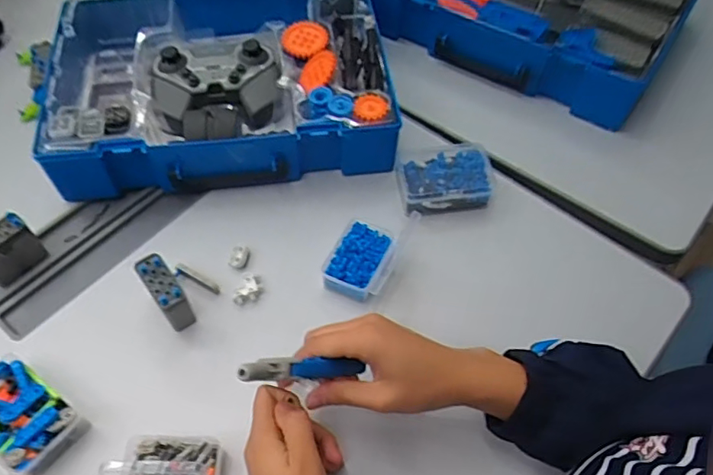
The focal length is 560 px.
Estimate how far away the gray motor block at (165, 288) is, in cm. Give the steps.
Edge pixels: (144, 257), (189, 328)
Real size ≈ 7.6 cm
Size in the image = √((189 − 144)² + (328 − 257)²) = 84 px
Depth = focal length × real size / size in the image = 560 × 7.6 / 84 = 50.7 cm
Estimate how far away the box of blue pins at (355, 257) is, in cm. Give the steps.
Edge pixels: (376, 227), (342, 294)
Real size ≈ 7.2 cm
Size in the image = √((376 − 342)² + (294 − 227)²) = 75 px
Depth = focal length × real size / size in the image = 560 × 7.2 / 75 = 53.8 cm
